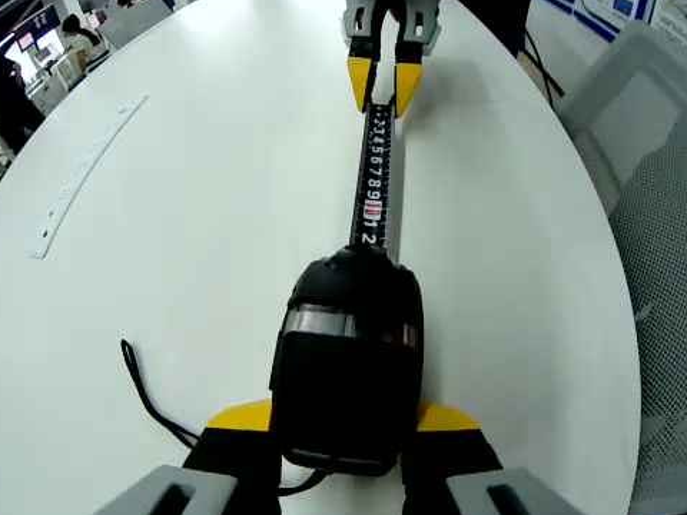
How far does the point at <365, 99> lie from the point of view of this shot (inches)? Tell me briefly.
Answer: 8.9 in.
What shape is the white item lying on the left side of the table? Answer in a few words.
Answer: A long, thin, flat strip
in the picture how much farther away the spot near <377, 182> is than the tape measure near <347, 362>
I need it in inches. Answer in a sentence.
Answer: My estimate is 4.8 in.
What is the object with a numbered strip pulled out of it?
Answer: It is a tape measure.
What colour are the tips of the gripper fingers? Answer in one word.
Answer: Yellow
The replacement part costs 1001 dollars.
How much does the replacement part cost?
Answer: The replacement part costs 1001 dollars.
